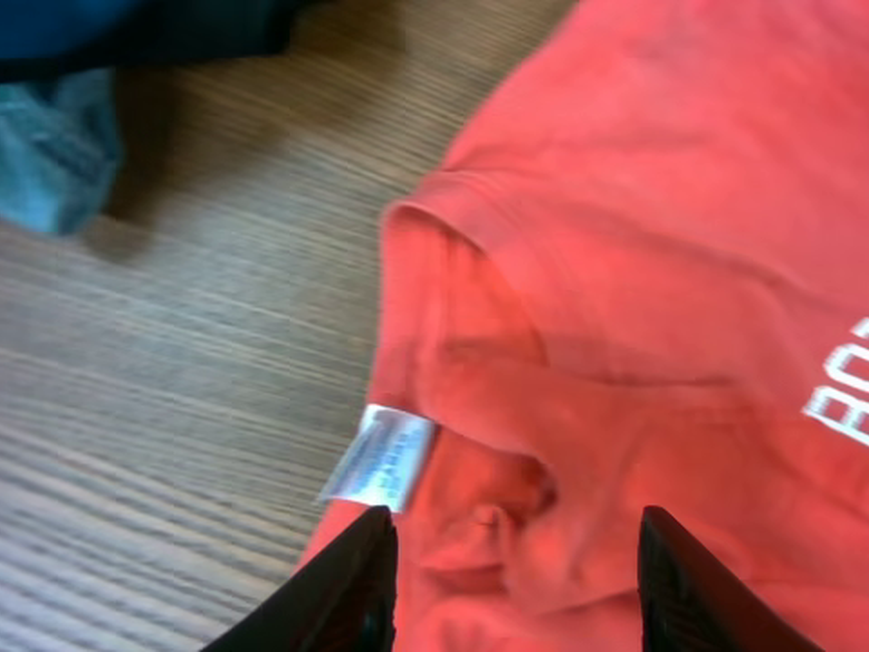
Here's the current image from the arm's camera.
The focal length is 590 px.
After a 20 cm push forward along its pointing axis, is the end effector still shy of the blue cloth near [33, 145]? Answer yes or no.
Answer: no
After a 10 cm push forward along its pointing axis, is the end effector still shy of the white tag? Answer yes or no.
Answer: no
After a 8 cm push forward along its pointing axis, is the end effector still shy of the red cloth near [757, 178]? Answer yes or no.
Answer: yes
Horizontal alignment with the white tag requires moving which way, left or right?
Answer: Looks like left.
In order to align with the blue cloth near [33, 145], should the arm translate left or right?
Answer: That's left.
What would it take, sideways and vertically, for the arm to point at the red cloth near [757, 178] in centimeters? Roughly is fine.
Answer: Go 9 cm right and 3 cm up.
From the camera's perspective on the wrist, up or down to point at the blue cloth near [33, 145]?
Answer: Up.
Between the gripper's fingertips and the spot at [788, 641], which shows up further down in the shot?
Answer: The spot at [788, 641] is further down in the shot.
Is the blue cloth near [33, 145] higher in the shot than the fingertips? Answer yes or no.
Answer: Yes.
